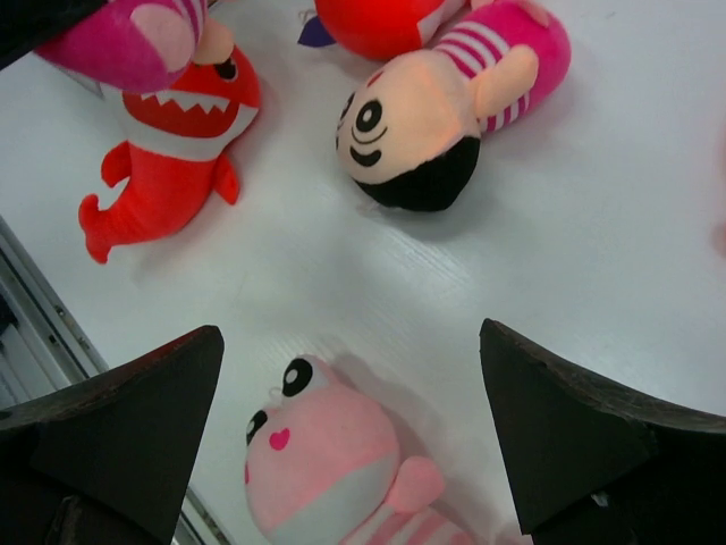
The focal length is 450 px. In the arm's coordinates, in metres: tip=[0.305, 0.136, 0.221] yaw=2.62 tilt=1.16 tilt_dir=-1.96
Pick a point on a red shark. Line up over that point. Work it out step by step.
Red shark: at (179, 127)
Going straight down, the gripper lands at: (438, 367)
Gap right in the image ≈ -0.185 m
Gap up in the image ≈ 0.190 m
Image right, in the arm's axes = (cos(yaw), sin(yaw)) = (cos(2.62), sin(2.62)) = (-0.867, 0.498)
Image up, in the arm's axes = (-sin(yaw), cos(yaw)) = (-0.498, -0.867)
Move = gap right * image right + gap up * image up = -0.185 * (-0.867, 0.498) + 0.190 * (-0.498, -0.867) = (0.066, -0.257) m
Goal = tip + move = (0.305, 0.136) + (0.066, -0.257) = (0.371, -0.121) m
Length of the move = sqrt(0.066^2 + (-0.257)^2) = 0.265 m
Lined up before the move (within 0.02 m)? 0.265 >= 0.02, so no
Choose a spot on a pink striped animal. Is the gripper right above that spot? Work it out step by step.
Pink striped animal: at (329, 481)
Going straight down, the gripper lands at: (438, 367)
Gap right in the image ≈ -0.057 m
Gap up in the image ≈ -0.067 m
Image right, in the arm's axes = (cos(yaw), sin(yaw)) = (cos(2.62), sin(2.62)) = (-0.867, 0.498)
Image up, in the arm's axes = (-sin(yaw), cos(yaw)) = (-0.498, -0.867)
Move = gap right * image right + gap up * image up = -0.057 * (-0.867, 0.498) + (-0.067) * (-0.498, -0.867) = (0.083, 0.030) m
Goal = tip + move = (0.305, 0.136) + (0.083, 0.030) = (0.388, 0.166) m
Length of the move = sqrt(0.083^2 + 0.030^2) = 0.088 m
Lined up (within 0.02 m)? 0.088 >= 0.02, so no
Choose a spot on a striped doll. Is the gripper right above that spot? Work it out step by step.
Striped doll: at (412, 125)
Going straight down, the gripper lands at: (438, 367)
Gap right in the image ≈ 0.007 m, ignoring height (the point only appears left of the landing spot because of the viewpoint)
Gap up in the image ≈ 0.134 m
Image right, in the arm's axes = (cos(yaw), sin(yaw)) = (cos(2.62), sin(2.62)) = (-0.867, 0.498)
Image up, in the arm's axes = (-sin(yaw), cos(yaw)) = (-0.498, -0.867)
Move = gap right * image right + gap up * image up = 0.007 * (-0.867, 0.498) + 0.134 * (-0.498, -0.867) = (-0.073, -0.113) m
Goal = tip + move = (0.305, 0.136) + (-0.073, -0.113) = (0.232, 0.023) m
Length of the move = sqrt((-0.073)^2 + (-0.113)^2) = 0.135 m
Lined up (within 0.02 m)? 0.135 >= 0.02, so no
